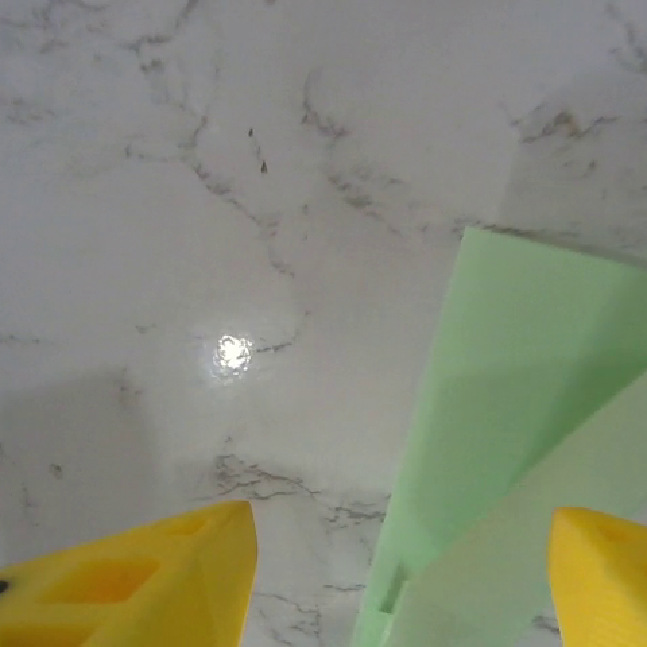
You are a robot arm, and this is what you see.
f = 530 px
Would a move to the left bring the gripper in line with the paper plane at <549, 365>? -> no
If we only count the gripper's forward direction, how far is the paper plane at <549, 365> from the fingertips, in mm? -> approx. 48 mm
